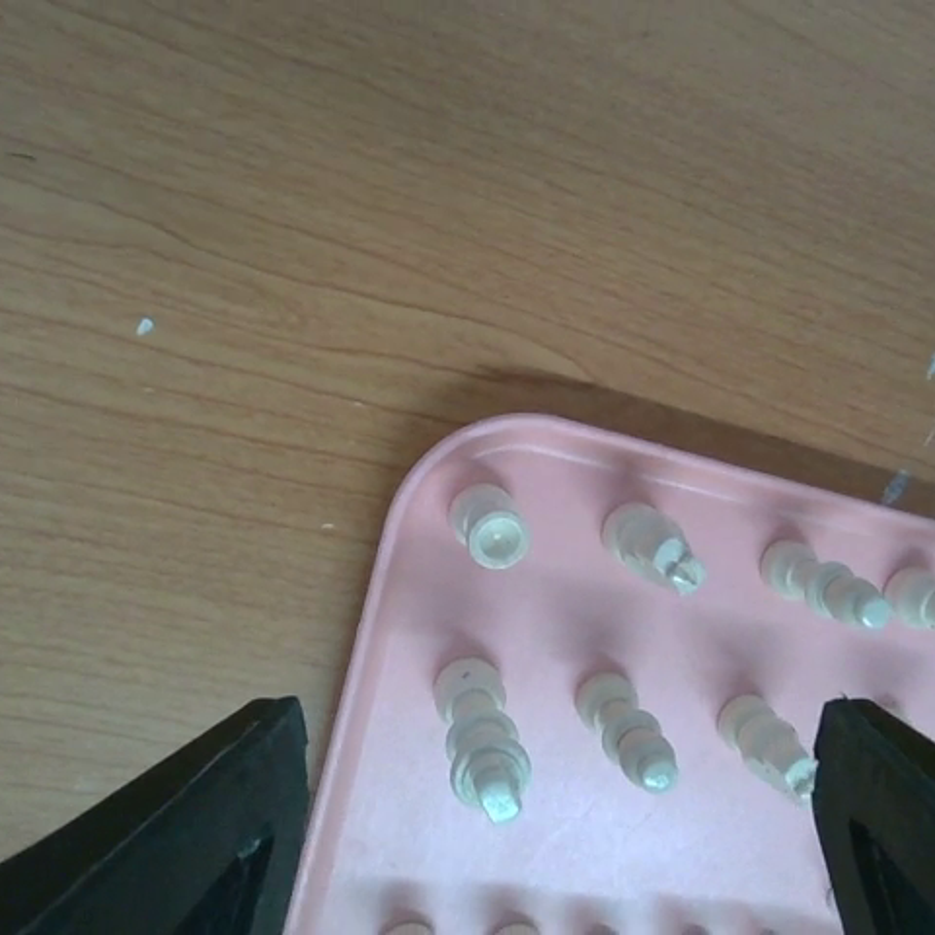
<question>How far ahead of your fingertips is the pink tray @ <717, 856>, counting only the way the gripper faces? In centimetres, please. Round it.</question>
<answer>The pink tray @ <717, 856>: 9 cm.</answer>
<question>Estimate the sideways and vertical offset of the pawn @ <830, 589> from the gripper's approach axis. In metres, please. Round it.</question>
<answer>The sideways and vertical offset from the gripper's axis to the pawn @ <830, 589> is 0.07 m to the right and 0.03 m down.</answer>
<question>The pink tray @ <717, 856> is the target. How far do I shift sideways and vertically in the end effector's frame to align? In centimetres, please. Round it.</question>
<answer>It's 5 cm to the right and 13 cm down.</answer>
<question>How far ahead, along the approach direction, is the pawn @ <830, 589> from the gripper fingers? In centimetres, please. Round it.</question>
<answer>9 cm ahead.</answer>
